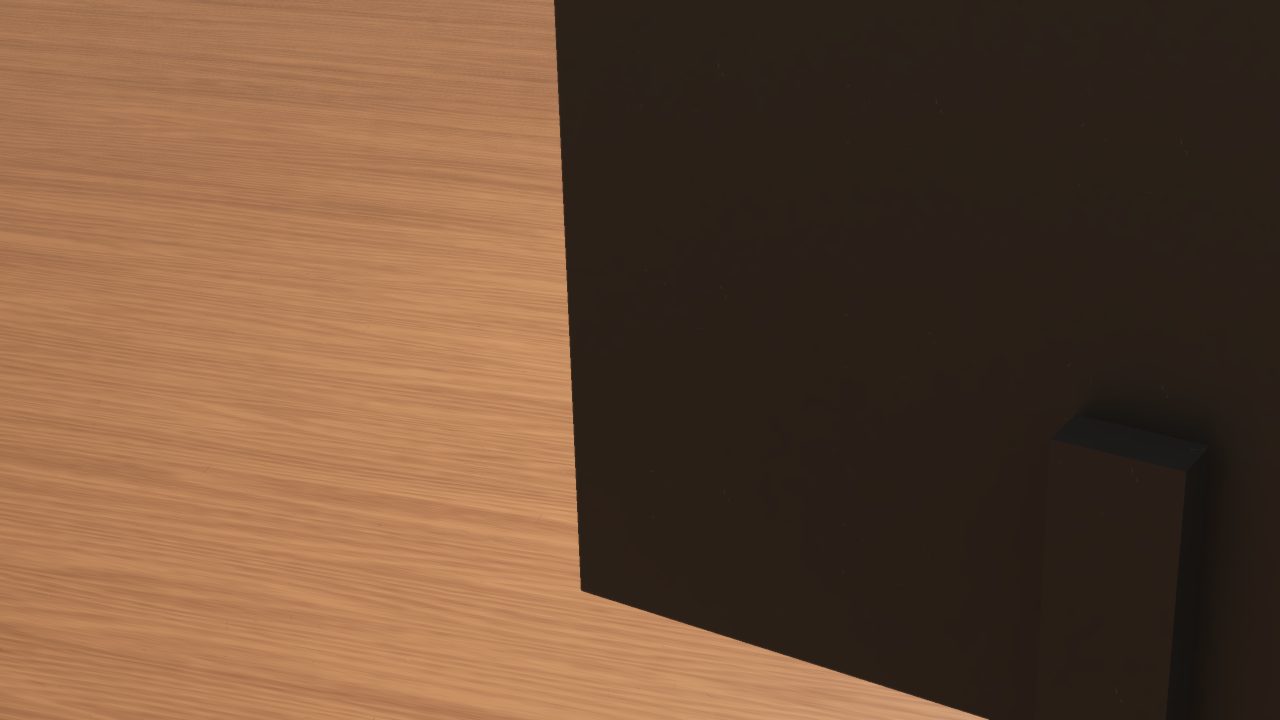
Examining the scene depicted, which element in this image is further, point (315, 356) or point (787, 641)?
point (315, 356)

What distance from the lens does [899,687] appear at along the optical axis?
992 millimetres

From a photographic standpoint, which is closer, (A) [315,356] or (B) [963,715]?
(B) [963,715]

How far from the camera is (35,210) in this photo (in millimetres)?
1930

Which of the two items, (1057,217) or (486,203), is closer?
(1057,217)

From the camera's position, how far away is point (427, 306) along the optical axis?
1716 mm

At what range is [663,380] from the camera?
3.289ft

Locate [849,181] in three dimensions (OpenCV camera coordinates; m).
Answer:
(0.085, -0.072, 0.909)

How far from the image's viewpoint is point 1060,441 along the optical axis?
86.8 centimetres

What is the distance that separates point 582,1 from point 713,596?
11.01 inches

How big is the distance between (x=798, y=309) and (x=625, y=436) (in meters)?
0.123

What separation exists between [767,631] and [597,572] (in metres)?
0.094

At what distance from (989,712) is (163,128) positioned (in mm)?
1351

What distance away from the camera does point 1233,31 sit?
2.613 feet

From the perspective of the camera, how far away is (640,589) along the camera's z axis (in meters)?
1.058

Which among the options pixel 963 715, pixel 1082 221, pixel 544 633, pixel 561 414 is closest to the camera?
pixel 1082 221

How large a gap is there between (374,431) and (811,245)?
65.0cm

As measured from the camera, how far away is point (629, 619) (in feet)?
4.241

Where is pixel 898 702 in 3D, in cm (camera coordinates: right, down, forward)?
(13.9, 18.4, 120.7)

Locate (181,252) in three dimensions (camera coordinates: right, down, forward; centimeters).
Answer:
(-37.4, -8.8, 183.2)

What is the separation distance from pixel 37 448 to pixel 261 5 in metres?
1.087

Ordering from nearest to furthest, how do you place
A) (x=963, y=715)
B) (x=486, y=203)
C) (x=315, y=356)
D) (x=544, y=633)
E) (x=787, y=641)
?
(x=787, y=641) < (x=963, y=715) < (x=544, y=633) < (x=315, y=356) < (x=486, y=203)

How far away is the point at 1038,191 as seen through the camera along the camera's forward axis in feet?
2.832
